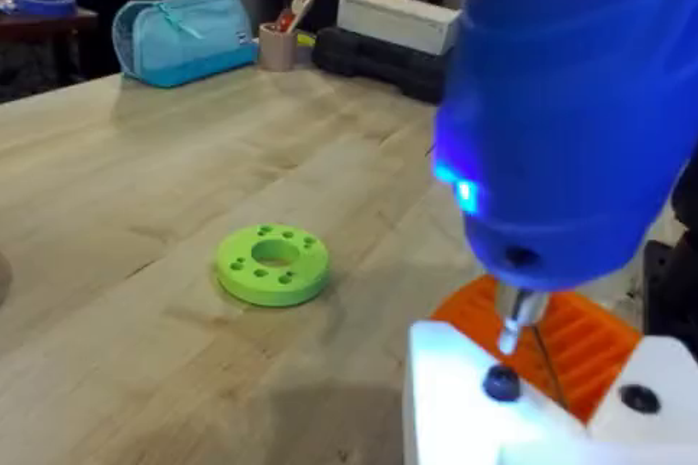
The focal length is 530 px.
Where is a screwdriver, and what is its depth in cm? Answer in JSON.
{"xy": [586, 122], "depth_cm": 9.6}
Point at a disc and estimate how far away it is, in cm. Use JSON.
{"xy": [272, 263], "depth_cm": 43.3}
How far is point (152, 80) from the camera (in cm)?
68.2
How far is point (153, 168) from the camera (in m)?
0.530
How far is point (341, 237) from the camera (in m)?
0.489
